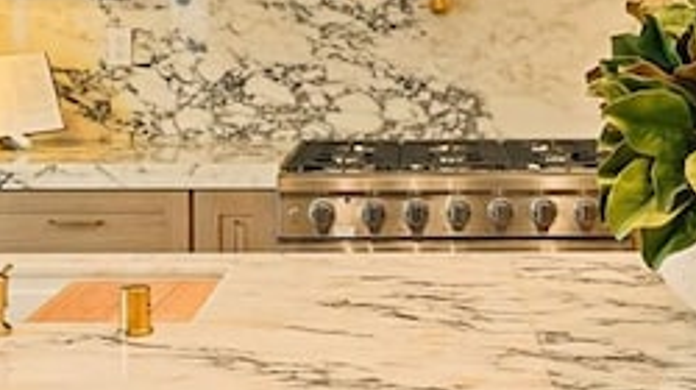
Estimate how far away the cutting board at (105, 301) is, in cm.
190.8
